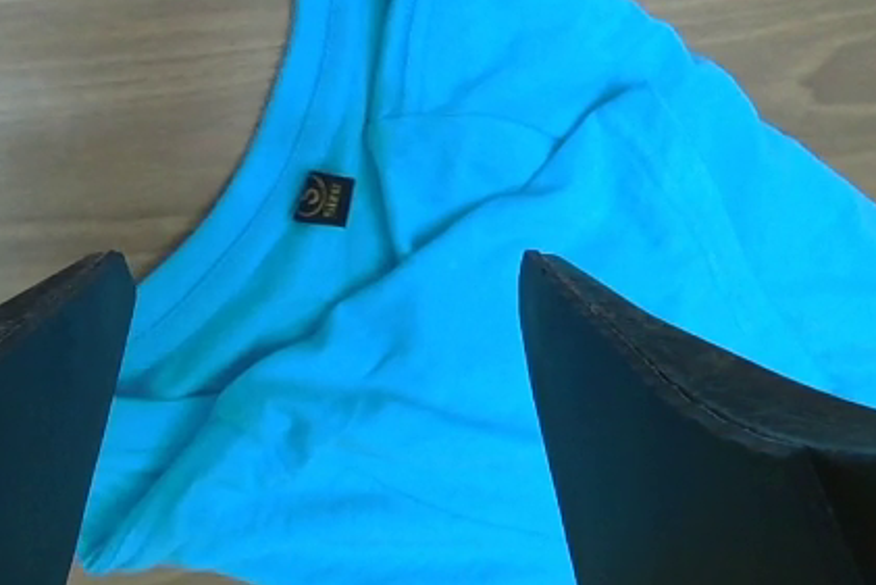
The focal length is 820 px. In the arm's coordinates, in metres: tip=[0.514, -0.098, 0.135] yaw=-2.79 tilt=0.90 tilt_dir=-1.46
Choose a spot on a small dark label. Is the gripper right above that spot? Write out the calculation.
Small dark label: at (323, 198)
Where the gripper would land: (241, 225)
Error right in the picture ~ 0.025 m
Error up in the picture ~ 0.008 m
Picture right, in the arm's axes = (cos(yaw), sin(yaw)) = (cos(-2.79), sin(-2.79)) = (-0.939, -0.344)
Picture up, in the arm's axes = (-sin(yaw), cos(yaw)) = (0.344, -0.939)
Move = error right * picture right + error up * picture up = 0.025 * (-0.939, -0.344) + 0.008 * (0.344, -0.939) = (-0.021, -0.016) m
Target = tip + move = (0.514, -0.098) + (-0.021, -0.016) = (0.493, -0.114) m
Distance to move = sqrt((-0.021)**2 + (-0.016)**2) = 0.026 m
Lined up (within 0.02 m)? 0.026 >= 0.02, so no
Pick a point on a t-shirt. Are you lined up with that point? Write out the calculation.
T-shirt: at (323, 434)
Where the gripper would land: (241, 225)
Error right in the picture ~ 0.026 m
Error up in the picture ~ -0.067 m
Picture right, in the arm's axes = (cos(yaw), sin(yaw)) = (cos(-2.79), sin(-2.79)) = (-0.939, -0.344)
Picture up, in the arm's axes = (-sin(yaw), cos(yaw)) = (0.344, -0.939)
Move = error right * picture right + error up * picture up = 0.026 * (-0.939, -0.344) + (-0.067) * (0.344, -0.939) = (-0.047, 0.054) m
Target = tip + move = (0.514, -0.098) + (-0.047, 0.054) = (0.467, -0.044) m
Distance to move = sqrt((-0.047)**2 + 0.054**2) = 0.072 m
Lined up (within 0.02 m)? 0.072 >= 0.02, so no
